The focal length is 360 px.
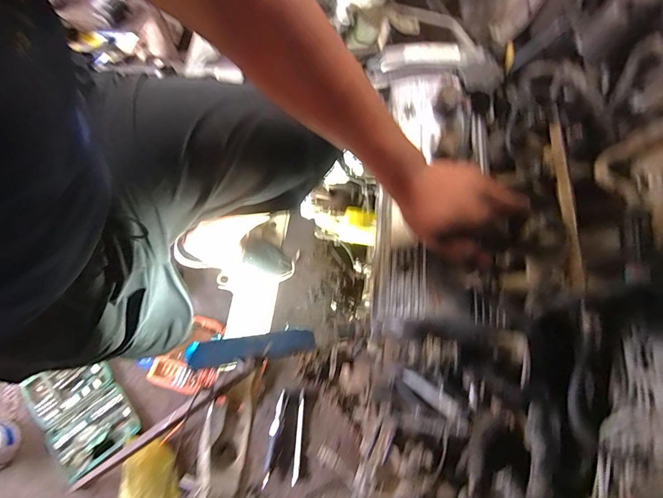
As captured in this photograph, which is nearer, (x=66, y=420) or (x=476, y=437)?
(x=476, y=437)

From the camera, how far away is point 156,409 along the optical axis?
123.1cm

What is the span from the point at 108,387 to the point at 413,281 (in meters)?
1.304

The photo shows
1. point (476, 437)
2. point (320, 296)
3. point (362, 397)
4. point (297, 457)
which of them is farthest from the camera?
point (320, 296)

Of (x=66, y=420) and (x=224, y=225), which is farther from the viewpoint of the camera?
(x=66, y=420)

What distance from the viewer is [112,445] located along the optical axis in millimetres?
1199

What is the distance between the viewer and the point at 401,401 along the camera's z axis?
518mm

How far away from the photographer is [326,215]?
0.890 metres

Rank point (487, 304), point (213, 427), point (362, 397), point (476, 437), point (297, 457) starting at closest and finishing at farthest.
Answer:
point (487, 304) → point (476, 437) → point (362, 397) → point (213, 427) → point (297, 457)

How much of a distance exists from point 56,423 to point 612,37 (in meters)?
1.788

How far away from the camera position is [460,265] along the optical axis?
0.411 metres

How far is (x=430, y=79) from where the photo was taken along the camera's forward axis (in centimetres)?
58.2

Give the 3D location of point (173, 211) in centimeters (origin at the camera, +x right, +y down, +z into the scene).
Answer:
(-23.2, -5.5, 53.2)

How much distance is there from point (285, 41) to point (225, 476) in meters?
0.845

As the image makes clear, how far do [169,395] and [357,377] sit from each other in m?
0.888

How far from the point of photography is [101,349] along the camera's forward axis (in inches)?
25.10

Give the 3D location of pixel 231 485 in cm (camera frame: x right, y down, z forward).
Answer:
(-21.5, 50.8, 78.1)

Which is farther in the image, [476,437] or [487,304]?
[476,437]

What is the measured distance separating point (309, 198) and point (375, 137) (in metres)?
0.532

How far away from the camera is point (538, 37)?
2.140 feet

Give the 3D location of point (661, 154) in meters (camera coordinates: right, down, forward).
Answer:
(0.413, -0.118, 0.454)

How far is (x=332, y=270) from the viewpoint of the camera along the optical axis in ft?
4.892

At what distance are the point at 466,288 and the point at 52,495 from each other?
1.592 meters
